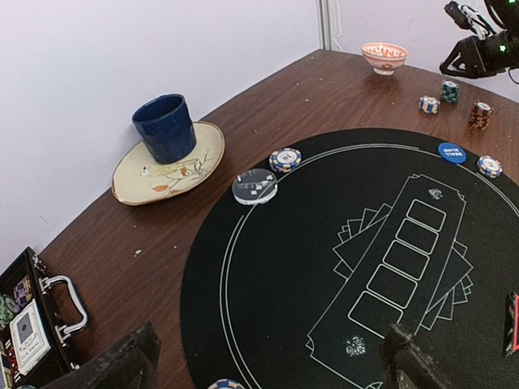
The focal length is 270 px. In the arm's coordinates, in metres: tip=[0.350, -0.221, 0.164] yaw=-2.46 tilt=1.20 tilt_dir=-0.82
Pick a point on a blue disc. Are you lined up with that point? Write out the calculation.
Blue disc: at (451, 151)
Spot straight below the gripper: (298, 384)
Error right in the image: about 0.259 m
Error up in the image: about 0.275 m
Image right, in the arm's axes = (cos(yaw), sin(yaw)) = (cos(-2.46), sin(-2.46)) = (-0.777, -0.630)
Image up, in the arm's axes = (-sin(yaw), cos(yaw)) = (0.630, -0.777)
Move = error right * image right + error up * image up = 0.259 * (-0.777, -0.630) + 0.275 * (0.630, -0.777) = (-0.028, -0.377) m
Target = tip + move = (0.350, -0.221) + (-0.028, -0.377) = (0.322, -0.598) m
Length of the move = sqrt((-0.028)^2 + (-0.377)^2) = 0.378 m
Lined up (within 0.02 m)? 0.378 >= 0.02, so no
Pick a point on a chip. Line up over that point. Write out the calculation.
Chip: at (489, 166)
Spot straight below the gripper: (298, 384)
Error right in the image: about 0.307 m
Error up in the image: about 0.230 m
Image right, in the arm's axes = (cos(yaw), sin(yaw)) = (cos(-2.46), sin(-2.46)) = (-0.777, -0.630)
Image up, in the arm's axes = (-sin(yaw), cos(yaw)) = (0.630, -0.777)
Move = error right * image right + error up * image up = 0.307 * (-0.777, -0.630) + 0.230 * (0.630, -0.777) = (-0.094, -0.372) m
Target = tip + move = (0.350, -0.221) + (-0.094, -0.372) = (0.256, -0.593) m
Length of the move = sqrt((-0.094)^2 + (-0.372)^2) = 0.384 m
Already lined up (within 0.02 m)? 0.384 >= 0.02, so no
